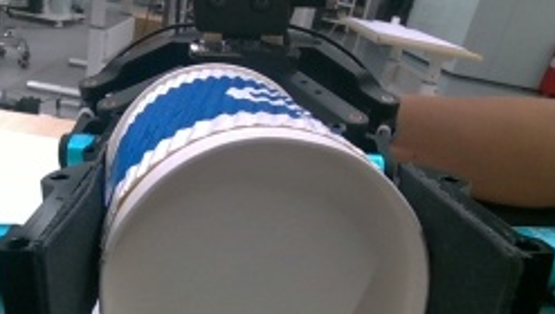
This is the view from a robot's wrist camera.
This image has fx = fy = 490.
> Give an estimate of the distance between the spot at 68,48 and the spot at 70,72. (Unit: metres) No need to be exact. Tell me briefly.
Around 0.8 metres, point to point.
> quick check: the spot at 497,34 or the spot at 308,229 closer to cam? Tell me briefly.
The spot at 308,229 sits closer.
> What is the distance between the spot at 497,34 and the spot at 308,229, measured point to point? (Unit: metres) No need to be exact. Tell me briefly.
5.7 metres or so.
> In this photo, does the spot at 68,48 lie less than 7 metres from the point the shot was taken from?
Yes.
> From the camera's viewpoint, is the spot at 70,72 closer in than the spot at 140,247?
No.
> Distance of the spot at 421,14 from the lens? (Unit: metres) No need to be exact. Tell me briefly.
Maybe 5.5 metres.
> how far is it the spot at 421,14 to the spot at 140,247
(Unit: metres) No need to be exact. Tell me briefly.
Around 5.8 metres, point to point.
